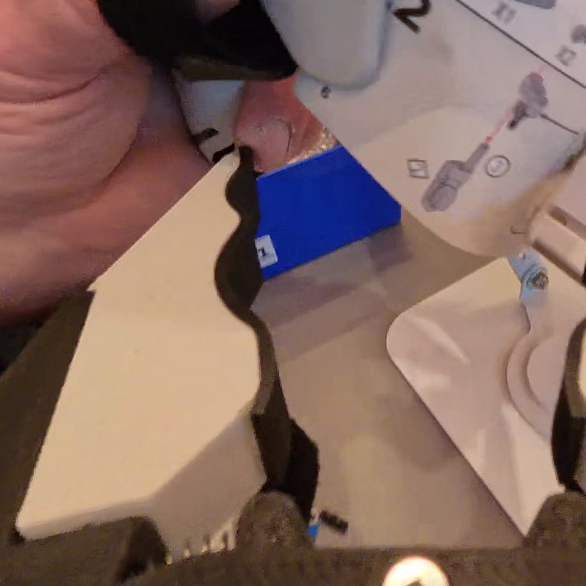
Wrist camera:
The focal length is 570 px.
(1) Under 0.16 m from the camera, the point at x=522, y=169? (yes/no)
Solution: yes
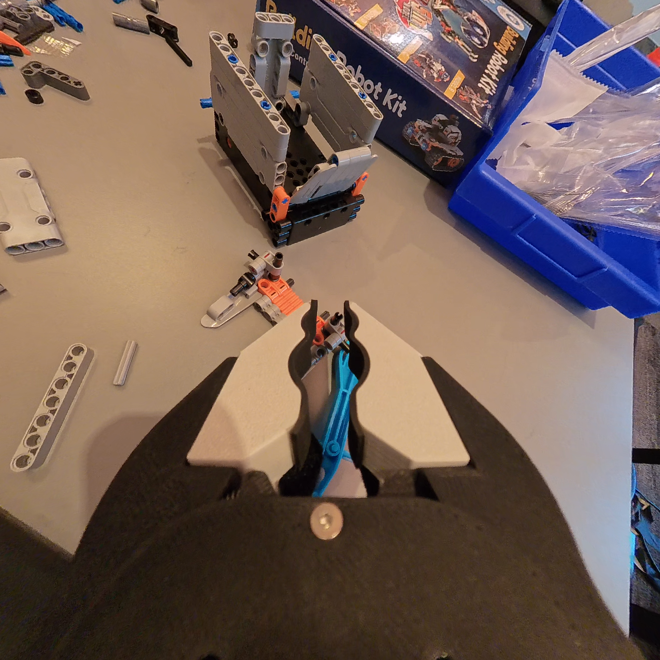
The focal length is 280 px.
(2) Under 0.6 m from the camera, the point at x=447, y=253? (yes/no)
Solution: yes
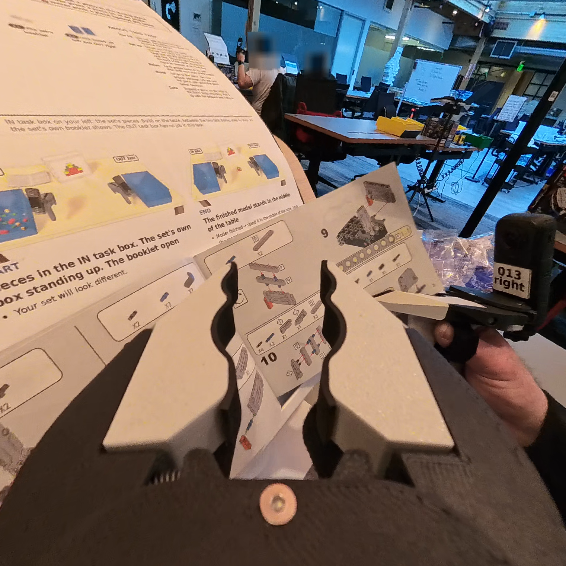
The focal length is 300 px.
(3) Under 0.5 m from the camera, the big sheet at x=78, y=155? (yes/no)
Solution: yes
